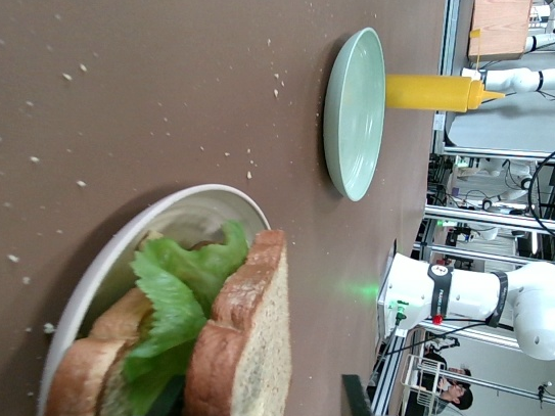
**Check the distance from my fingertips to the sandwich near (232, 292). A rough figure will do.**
about 2in

